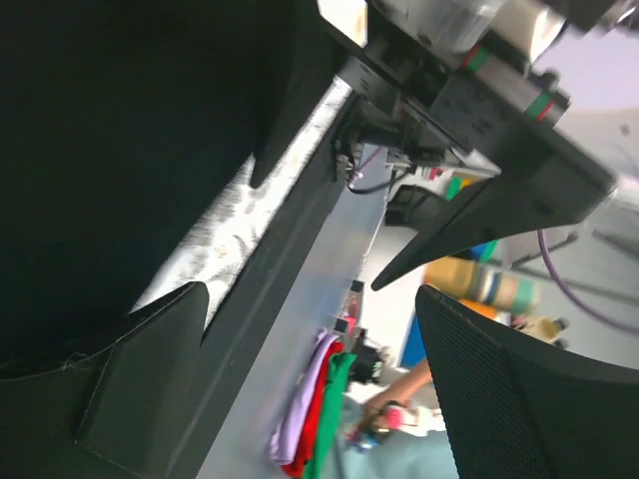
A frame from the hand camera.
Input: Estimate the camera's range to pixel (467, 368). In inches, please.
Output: 3.9
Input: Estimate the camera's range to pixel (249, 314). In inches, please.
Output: 14.6
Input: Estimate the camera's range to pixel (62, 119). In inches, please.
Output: 5.1
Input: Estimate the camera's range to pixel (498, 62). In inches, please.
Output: 5.0
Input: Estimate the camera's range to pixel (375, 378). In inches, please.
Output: 44.6
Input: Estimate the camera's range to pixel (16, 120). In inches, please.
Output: 4.6
